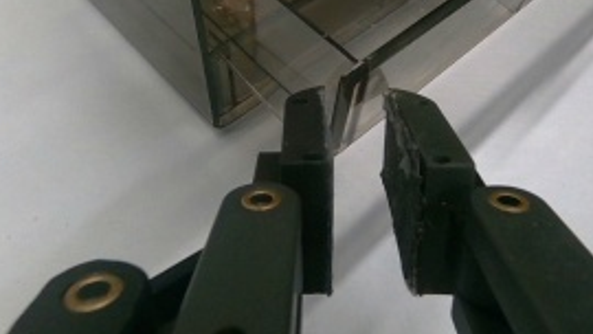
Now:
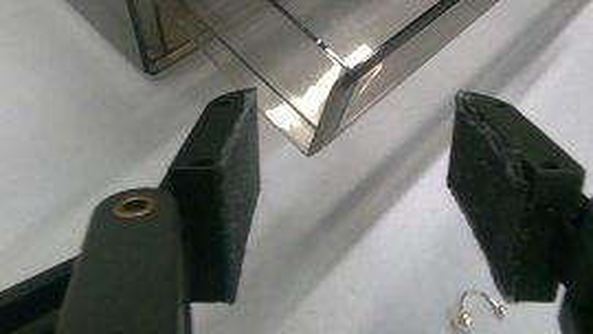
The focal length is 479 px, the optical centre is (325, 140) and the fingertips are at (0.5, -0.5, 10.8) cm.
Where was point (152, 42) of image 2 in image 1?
[223, 98]
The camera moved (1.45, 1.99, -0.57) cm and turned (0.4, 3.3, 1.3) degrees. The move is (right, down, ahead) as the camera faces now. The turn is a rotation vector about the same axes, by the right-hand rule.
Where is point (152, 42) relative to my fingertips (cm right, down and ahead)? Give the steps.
In image 1: (223, 98)
Lens distortion: small
With the camera's turn undone = (223, 98) rotated by (-0.4, -3.3, -1.3) degrees = (193, 103)
Shift in y = 103 − 42 = 61 px
Pixels from centre = 103 − 140 = -37 px
Depth = (focal length × move down − pixels from centre × move ahead) / shift = (479 × 1.99 − (-37) × (-0.57)) / 61 = (953.21 − 21.09) / 61 = 932.12 / 61 = 15.3 cm
Right of the camera = (x − centre x) × depth / focal length = (152 − 325) × 15.3 / 479 = -5.5 cm
Down from the camera = (y − centre y) × depth / focal length = (42 − 140) × 15.3 / 479 = -3.1 cm
From the fingertips = (right, down, depth) − fingertips = (-5.5, -3.1, 15.3) − (0.5, -0.5, 10.8) = (-6.0, -2.6, 4.5) cm
Between the fingers? no
